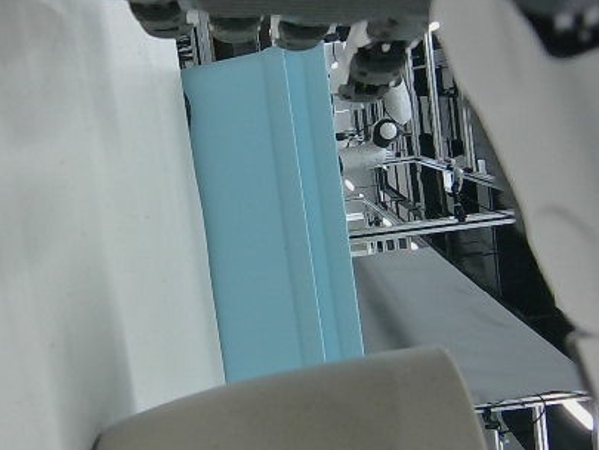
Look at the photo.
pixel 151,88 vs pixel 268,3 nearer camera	pixel 268,3
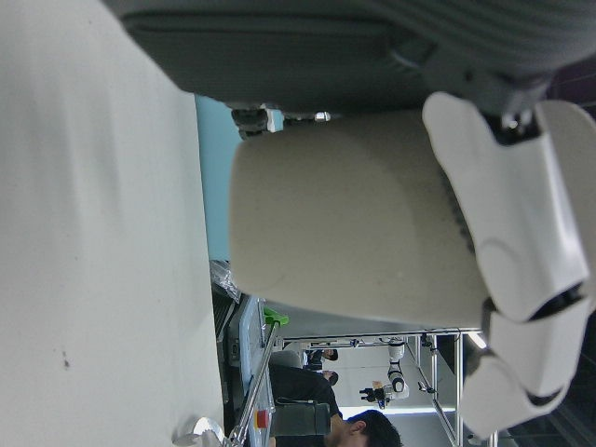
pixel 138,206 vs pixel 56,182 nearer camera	pixel 56,182
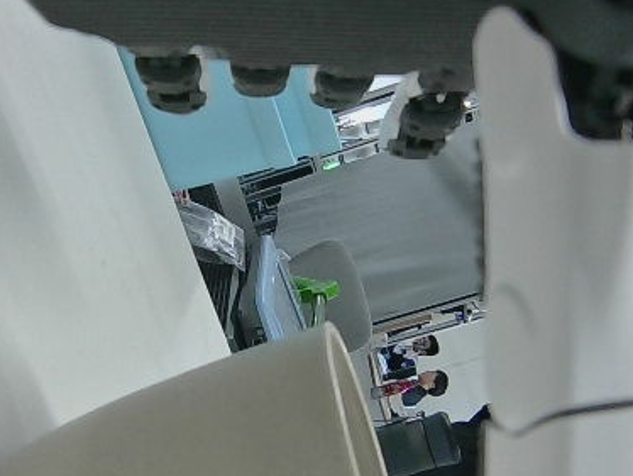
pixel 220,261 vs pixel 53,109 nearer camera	pixel 53,109
